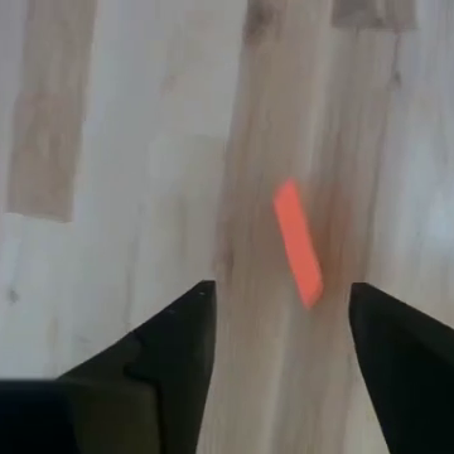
How far is the orange stick seen at (x=304, y=265) from the end of the gripper fingers? Around 3.8 in to the orange stick seen at (x=304, y=265).
